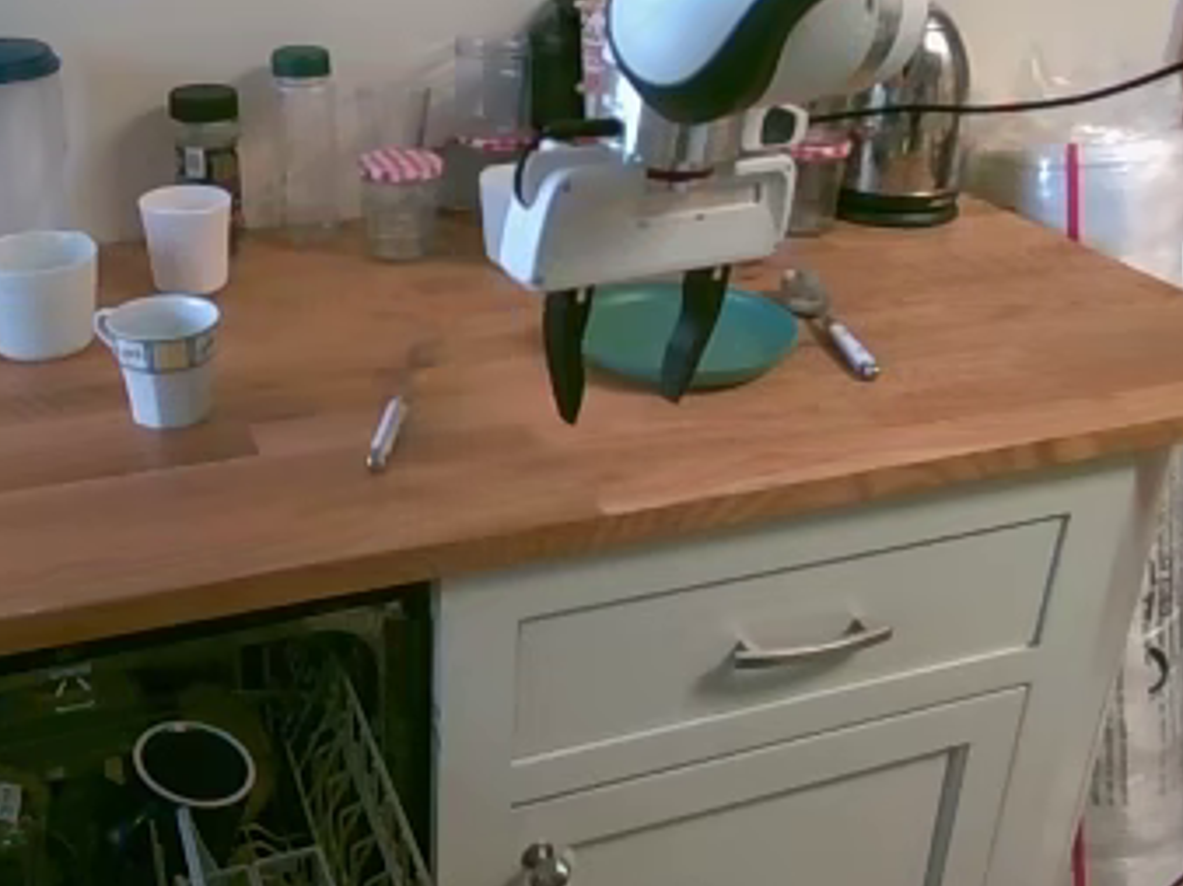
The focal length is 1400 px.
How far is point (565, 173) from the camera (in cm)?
78.1
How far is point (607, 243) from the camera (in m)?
0.816
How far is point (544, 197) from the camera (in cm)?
78.1
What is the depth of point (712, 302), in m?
0.888
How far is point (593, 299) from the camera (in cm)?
83.8
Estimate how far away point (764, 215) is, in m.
0.869
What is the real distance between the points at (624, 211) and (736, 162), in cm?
7.5
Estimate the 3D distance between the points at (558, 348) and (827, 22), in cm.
26.9
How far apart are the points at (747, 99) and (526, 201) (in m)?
0.167
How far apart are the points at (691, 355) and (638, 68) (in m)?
0.283
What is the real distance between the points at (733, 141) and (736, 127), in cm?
0.8
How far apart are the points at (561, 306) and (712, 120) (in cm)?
19.6
